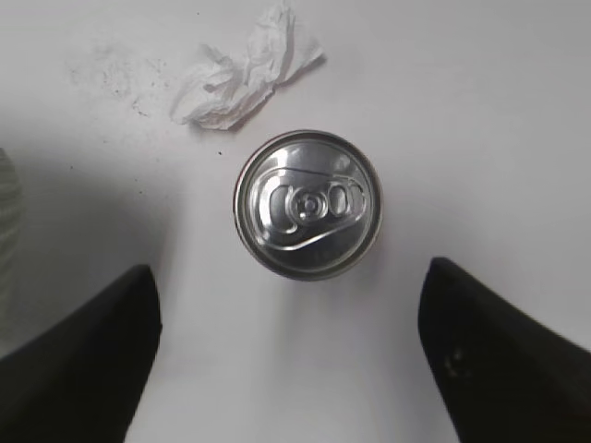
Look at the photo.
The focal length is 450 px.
Q: In the wrist camera image, what side-to-side and up-down translation aligns the tool tip with the can @ (308, 191)? Roughly is fine. Reply in plain English.
A: The move is 1 centimeter right and 1 centimeter up.
Q: gripper pushed 8 centimeters where it points... still short of the tissue @ (223, 89)? (Y/N)
A: Y
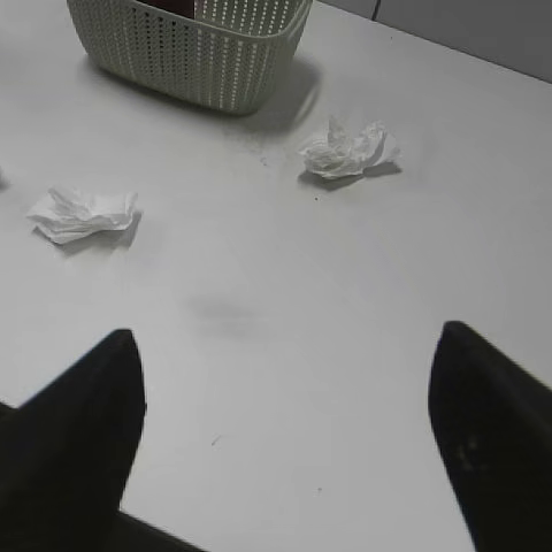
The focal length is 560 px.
Q: In the wrist camera image, what side-to-side and up-down translation aligns the tool tip with the basket @ (221, 60)? Roughly is fine. Reply in plain English.
A: The move is 5 centimeters left and 3 centimeters up.
Q: gripper pushed 53 centimeters where it points... still short of the tissue @ (68, 215)? (Y/N)
A: N
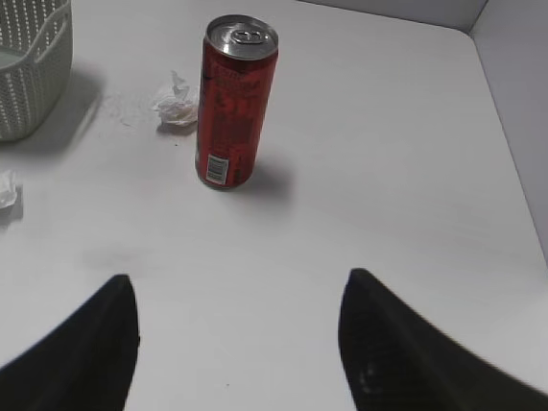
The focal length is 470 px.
Q: gripper pushed 70 centimeters where it points... still short of the tissue @ (175, 101)? (Y/N)
A: N
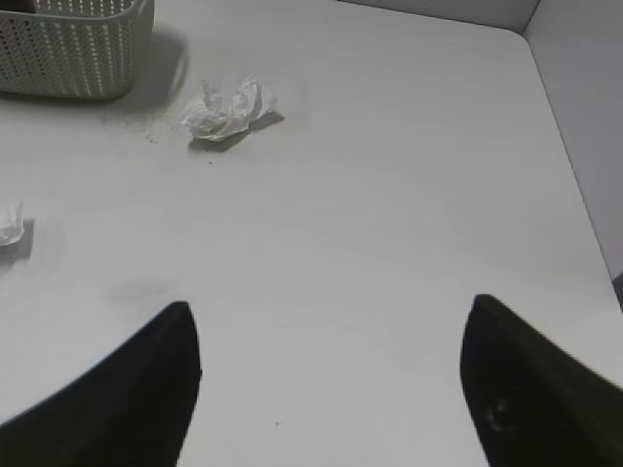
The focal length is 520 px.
Q: gripper pushed 20 centimeters where it points... still short of the basket @ (80, 47)? (Y/N)
A: Y
